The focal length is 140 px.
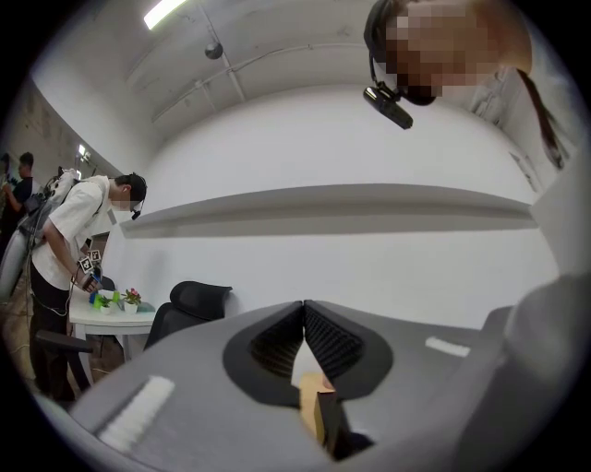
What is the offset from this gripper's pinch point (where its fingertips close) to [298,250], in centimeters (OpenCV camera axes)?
(-0.3, 1.3, 49.5)

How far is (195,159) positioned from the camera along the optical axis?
848mm

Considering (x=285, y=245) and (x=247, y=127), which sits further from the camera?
(x=247, y=127)

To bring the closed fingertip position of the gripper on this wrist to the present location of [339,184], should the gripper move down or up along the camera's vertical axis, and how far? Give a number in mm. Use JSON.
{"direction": "up", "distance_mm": 249}

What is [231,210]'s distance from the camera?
2.373 ft

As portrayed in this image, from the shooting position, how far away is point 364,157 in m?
0.54

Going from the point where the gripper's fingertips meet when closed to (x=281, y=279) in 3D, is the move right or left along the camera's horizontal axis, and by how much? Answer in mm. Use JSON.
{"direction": "left", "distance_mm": 78}

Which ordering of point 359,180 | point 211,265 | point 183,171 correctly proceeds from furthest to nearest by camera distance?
point 183,171
point 211,265
point 359,180

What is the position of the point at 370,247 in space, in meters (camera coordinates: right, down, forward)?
(0.309, 0.052, 0.548)

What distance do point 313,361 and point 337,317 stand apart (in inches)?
22.41

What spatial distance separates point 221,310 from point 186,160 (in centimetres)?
117.1

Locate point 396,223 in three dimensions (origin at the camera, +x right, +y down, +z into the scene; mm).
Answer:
(451, -54, 556)

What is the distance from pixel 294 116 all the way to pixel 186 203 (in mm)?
891

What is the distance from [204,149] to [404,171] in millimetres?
1309

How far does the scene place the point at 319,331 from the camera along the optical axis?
0.294 ft

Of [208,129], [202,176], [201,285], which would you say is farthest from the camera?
[208,129]

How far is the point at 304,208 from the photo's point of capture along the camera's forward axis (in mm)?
665

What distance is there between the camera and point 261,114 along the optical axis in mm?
900

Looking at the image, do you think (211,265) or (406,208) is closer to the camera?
(406,208)

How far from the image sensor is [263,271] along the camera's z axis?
60.0 centimetres

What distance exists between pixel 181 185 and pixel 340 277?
1.10 metres

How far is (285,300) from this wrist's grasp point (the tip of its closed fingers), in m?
0.49

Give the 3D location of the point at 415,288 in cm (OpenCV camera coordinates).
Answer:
(48.6, 21.9, 45.4)

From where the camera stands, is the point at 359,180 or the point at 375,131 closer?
the point at 359,180

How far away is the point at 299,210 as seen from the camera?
2.192ft

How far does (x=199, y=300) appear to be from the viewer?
48.2 cm

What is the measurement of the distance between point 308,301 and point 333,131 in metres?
0.85
